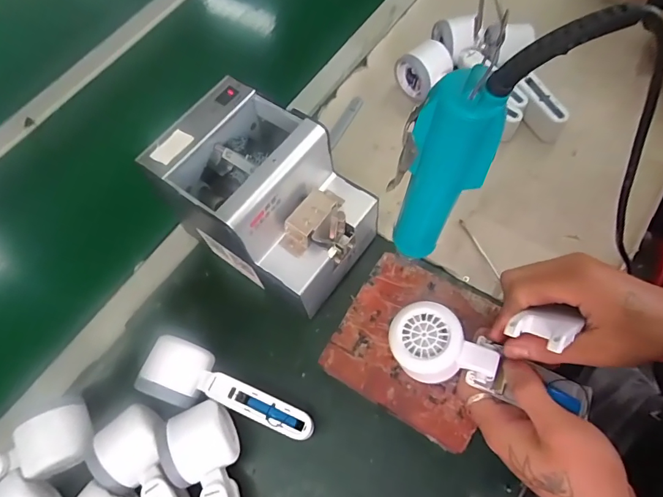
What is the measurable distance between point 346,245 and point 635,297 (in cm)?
23.0

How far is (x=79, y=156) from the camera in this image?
2.625ft

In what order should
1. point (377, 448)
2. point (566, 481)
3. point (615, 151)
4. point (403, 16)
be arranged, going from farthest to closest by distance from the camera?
point (403, 16)
point (615, 151)
point (377, 448)
point (566, 481)

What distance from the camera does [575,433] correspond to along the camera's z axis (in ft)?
0.94

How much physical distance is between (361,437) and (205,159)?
11.58 inches

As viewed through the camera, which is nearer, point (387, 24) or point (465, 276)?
point (465, 276)

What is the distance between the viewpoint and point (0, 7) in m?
0.86

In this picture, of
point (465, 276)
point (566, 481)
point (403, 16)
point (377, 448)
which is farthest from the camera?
point (403, 16)

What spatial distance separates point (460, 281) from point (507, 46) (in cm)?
30.6

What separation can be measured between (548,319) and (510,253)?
6.29 inches

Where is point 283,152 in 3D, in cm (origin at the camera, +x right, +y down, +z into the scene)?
(-4.1, -8.1, 36.6)

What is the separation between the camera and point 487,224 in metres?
0.48

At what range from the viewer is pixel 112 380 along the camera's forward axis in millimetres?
430

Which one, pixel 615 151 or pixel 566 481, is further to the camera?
pixel 615 151

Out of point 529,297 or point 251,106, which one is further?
point 251,106

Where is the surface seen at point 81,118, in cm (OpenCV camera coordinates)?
(-44.9, -23.4, 77.8)

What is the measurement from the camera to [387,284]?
41.8cm

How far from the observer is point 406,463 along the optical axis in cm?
38.6

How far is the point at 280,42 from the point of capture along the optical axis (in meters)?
1.01

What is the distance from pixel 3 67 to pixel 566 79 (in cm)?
110.2

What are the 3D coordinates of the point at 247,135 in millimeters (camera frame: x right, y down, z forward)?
(-84, -112, 429)

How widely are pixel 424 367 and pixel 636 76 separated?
19.06 inches

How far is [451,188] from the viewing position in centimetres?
26.3
